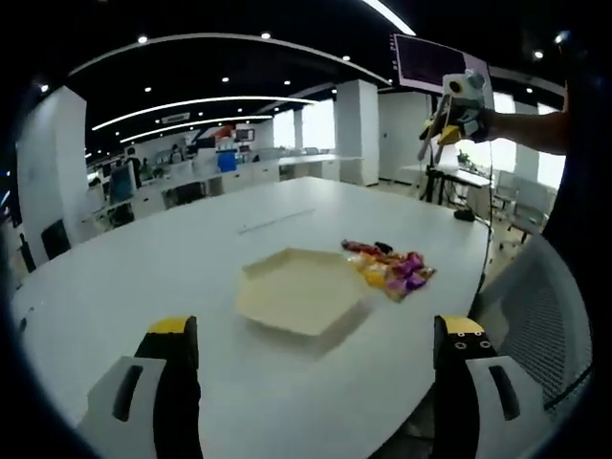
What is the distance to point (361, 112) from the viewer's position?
12.278 feet

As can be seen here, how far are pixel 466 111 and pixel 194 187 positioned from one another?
3.31 metres

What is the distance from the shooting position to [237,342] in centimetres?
23.7

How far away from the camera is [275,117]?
233.91 inches

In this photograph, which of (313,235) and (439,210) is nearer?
(313,235)

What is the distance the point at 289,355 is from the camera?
0.22 metres

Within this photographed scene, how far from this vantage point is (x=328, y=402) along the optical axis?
161mm

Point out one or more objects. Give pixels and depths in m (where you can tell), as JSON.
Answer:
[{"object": "pale six-sided tray", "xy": [300, 303], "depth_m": 0.307}, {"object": "screen", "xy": [425, 58]}, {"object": "white counter", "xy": [144, 277], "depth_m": 0.356}]

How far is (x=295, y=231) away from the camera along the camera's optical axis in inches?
22.53

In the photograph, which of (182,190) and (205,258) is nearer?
(205,258)

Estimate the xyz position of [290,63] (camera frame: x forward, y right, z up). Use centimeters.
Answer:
(298.3, -47.8, 337.6)

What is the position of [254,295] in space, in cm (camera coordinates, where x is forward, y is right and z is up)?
(32.4, -10.1, -10.7)

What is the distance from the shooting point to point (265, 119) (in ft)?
18.55

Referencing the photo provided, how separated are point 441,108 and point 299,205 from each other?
62.2 cm

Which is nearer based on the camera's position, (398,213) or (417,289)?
(417,289)

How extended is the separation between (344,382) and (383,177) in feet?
17.73

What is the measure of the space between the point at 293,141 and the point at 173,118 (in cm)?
395.2

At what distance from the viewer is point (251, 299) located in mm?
312
